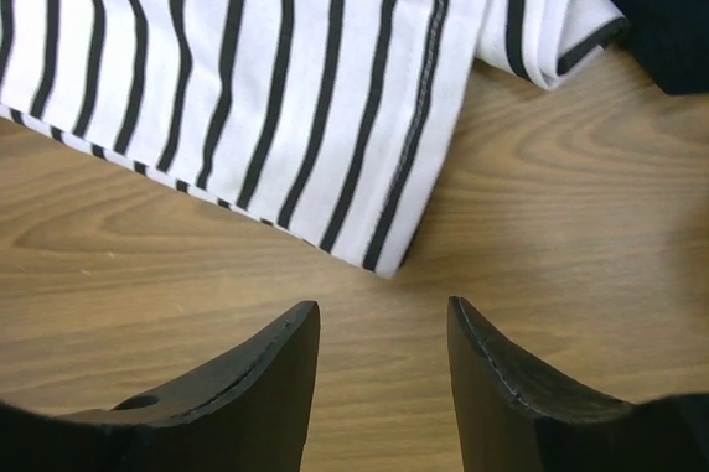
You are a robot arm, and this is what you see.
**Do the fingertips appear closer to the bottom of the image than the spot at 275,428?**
No.

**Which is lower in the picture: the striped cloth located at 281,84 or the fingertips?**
The fingertips.

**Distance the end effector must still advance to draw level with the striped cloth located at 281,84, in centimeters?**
About 7.9 centimeters.

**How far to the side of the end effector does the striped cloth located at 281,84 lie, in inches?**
Left by 1.5 inches.

